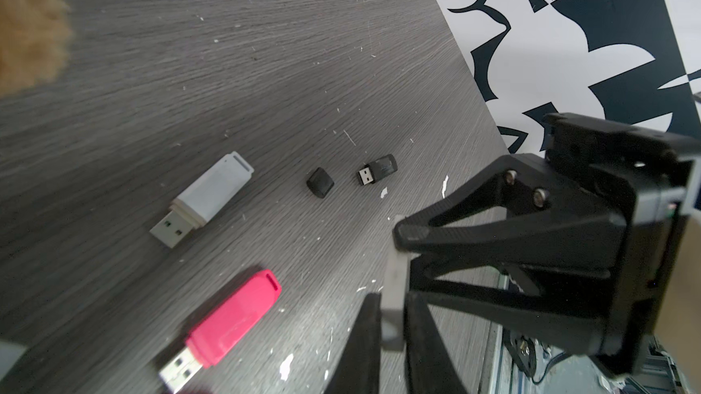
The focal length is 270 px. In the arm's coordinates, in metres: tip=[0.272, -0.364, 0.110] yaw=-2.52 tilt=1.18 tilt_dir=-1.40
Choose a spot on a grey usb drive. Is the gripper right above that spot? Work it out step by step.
Grey usb drive: at (398, 263)
Where the gripper would land: (265, 314)
Gap right in the picture ≈ 0.003 m
Gap up in the picture ≈ 0.014 m
Picture right, in the arm's axes = (cos(yaw), sin(yaw)) = (cos(-2.52), sin(-2.52)) = (-0.813, -0.582)
Picture up, in the arm's axes = (-sin(yaw), cos(yaw)) = (0.582, -0.813)
Move = gap right × picture right + gap up × picture up = 0.003 × (-0.813, -0.582) + 0.014 × (0.582, -0.813) = (0.006, -0.013) m
New position = tip + move = (0.272, -0.364) + (0.006, -0.013) = (0.278, -0.377) m
Distance to move = √(0.006² + (-0.013)²) = 0.014 m
Lined up (within 0.02 m)? 0.014 < 0.02, so yes
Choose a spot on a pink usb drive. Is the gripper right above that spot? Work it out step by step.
Pink usb drive: at (233, 321)
Where the gripper would land: (265, 314)
Gap right in the picture ≈ -0.020 m
Gap up in the picture ≈ -0.004 m
Picture right, in the arm's axes = (cos(yaw), sin(yaw)) = (cos(-2.52), sin(-2.52)) = (-0.813, -0.582)
Picture up, in the arm's axes = (-sin(yaw), cos(yaw)) = (0.582, -0.813)
Move = gap right × picture right + gap up × picture up = -0.020 × (-0.813, -0.582) + (-0.004) × (0.582, -0.813) = (0.014, 0.015) m
New position = tip + move = (0.272, -0.364) + (0.014, 0.015) = (0.286, -0.349) m
Distance to move = √(0.014² + 0.015²) = 0.021 m
Lined up (within 0.02 m)? 0.021 ≥ 0.02, so no
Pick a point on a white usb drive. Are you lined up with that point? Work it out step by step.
White usb drive: at (203, 198)
Where the gripper would land: (265, 314)
Gap right in the picture ≈ -0.049 m
Gap up in the picture ≈ 0.049 m
Picture right, in the arm's axes = (cos(yaw), sin(yaw)) = (cos(-2.52), sin(-2.52)) = (-0.813, -0.582)
Picture up, in the arm's axes = (-sin(yaw), cos(yaw)) = (0.582, -0.813)
Move = gap right × picture right + gap up × picture up = -0.049 × (-0.813, -0.582) + 0.049 × (0.582, -0.813) = (0.068, -0.011) m
New position = tip + move = (0.272, -0.364) + (0.068, -0.011) = (0.340, -0.375) m
Distance to move = √(0.068² + (-0.011)²) = 0.069 m
Lined up (within 0.02 m)? 0.069 ≥ 0.02, so no
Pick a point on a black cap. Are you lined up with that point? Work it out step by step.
Black cap: at (320, 183)
Where the gripper would land: (265, 314)
Gap right in the picture ≈ 0.018 m
Gap up in the picture ≈ 0.079 m
Picture right, in the arm's axes = (cos(yaw), sin(yaw)) = (cos(-2.52), sin(-2.52)) = (-0.813, -0.582)
Picture up, in the arm's axes = (-sin(yaw), cos(yaw)) = (0.582, -0.813)
Move = gap right × picture right + gap up × picture up = 0.018 × (-0.813, -0.582) + 0.079 × (0.582, -0.813) = (0.031, -0.075) m
New position = tip + move = (0.272, -0.364) + (0.031, -0.075) = (0.303, -0.439) m
Distance to move = √(0.031² + (-0.075)²) = 0.081 m
Lined up (within 0.02 m)? 0.081 ≥ 0.02, so no
